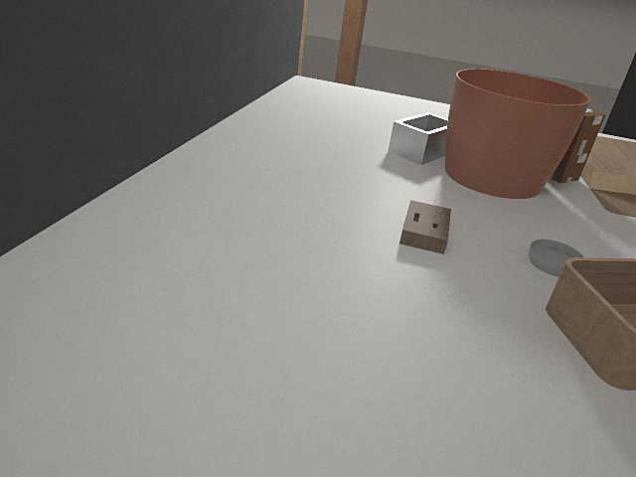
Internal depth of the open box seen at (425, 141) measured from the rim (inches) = 1.8
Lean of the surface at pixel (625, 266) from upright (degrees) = 1
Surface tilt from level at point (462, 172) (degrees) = 78
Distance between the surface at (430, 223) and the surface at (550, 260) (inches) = 5.8
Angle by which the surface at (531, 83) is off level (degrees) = 89
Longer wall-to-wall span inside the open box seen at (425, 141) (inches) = 3.6
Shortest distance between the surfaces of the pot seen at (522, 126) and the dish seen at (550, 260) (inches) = 5.5
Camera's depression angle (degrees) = 31
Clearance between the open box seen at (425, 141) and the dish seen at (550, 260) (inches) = 10.4
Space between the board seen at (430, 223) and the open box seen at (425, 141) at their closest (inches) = 7.3
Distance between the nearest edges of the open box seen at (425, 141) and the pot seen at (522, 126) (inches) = 0.3
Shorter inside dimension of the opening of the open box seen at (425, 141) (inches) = 2.1
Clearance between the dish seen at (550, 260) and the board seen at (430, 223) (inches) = 3.8
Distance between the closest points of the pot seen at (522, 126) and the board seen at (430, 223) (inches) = 4.9
